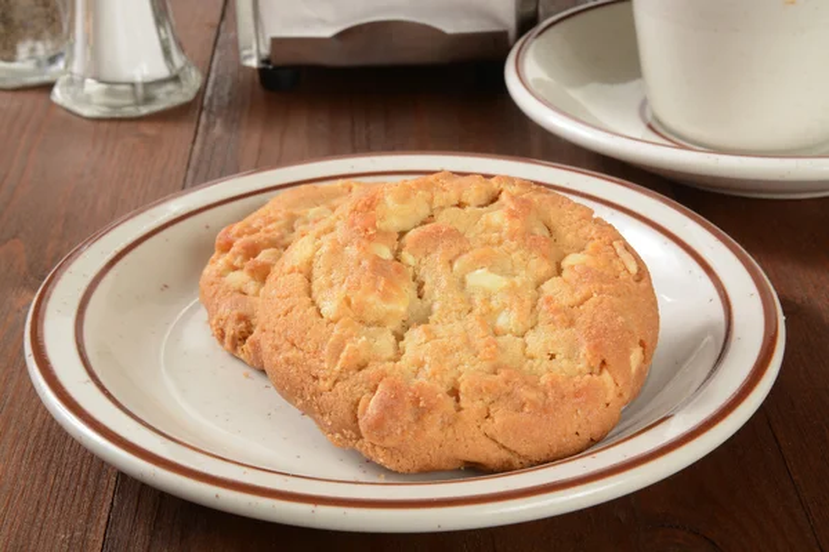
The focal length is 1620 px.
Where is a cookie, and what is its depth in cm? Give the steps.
Pixel: (460, 324)
Opposite edges: (259, 324), (656, 324)
Span in pixels = 656 - 259 = 397 px
Physical span ≈ 9.0 cm
Depth = focal length * physical span / span in pixels = 1620 * 9.0 / 397 = 36.7 cm
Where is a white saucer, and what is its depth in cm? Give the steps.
Pixel: (275, 451)
Opposite edges: (32, 369), (778, 358)
Span in pixels = sqrt((778 - 32)^2 + (369 - 358)^2) = 746 px
Physical span ≈ 17.6 cm
Depth = focal length * physical span / span in pixels = 1620 * 17.6 / 746 = 38.2 cm
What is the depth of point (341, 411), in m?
0.357
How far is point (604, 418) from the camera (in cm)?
35.6
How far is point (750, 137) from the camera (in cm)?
50.3
